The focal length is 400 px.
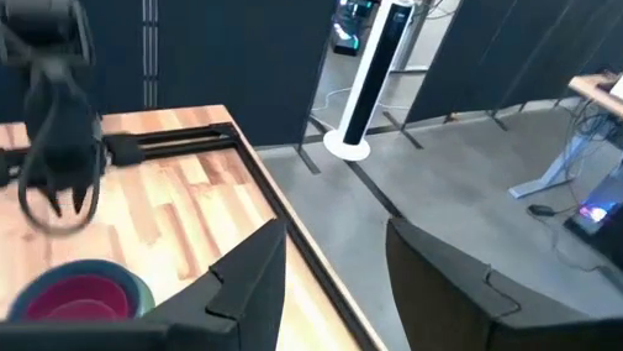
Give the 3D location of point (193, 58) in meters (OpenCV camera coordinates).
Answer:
(-0.523, -0.514, 1.750)

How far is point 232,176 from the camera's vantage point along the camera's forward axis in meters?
0.91

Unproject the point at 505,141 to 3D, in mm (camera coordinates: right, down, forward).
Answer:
(1525, -268, 3198)

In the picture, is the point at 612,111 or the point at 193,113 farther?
the point at 612,111

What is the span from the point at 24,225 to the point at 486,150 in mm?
2959

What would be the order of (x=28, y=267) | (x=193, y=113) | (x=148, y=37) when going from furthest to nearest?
(x=148, y=37) > (x=193, y=113) > (x=28, y=267)

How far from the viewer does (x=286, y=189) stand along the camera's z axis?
83.53 inches

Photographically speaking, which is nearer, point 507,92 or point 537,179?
point 537,179

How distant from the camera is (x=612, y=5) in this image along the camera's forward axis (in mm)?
3056

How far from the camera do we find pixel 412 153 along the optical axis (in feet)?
8.92

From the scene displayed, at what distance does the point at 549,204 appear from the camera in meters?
2.64

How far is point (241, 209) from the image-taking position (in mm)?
831

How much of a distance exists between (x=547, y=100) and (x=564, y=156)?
5.507ft

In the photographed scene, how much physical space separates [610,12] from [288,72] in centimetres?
273.7

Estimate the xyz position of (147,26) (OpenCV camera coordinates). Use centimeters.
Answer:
(-65.7, -59.5, 157.6)

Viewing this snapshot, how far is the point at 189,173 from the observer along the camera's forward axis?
0.88 metres

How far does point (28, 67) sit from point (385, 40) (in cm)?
194.8

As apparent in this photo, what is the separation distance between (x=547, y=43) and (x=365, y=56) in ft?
5.53

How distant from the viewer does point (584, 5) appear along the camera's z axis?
291.8 centimetres

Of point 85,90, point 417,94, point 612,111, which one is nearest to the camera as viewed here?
point 85,90

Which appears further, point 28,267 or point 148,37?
point 148,37

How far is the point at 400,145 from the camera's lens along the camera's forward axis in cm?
276.5

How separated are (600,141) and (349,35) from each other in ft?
6.99
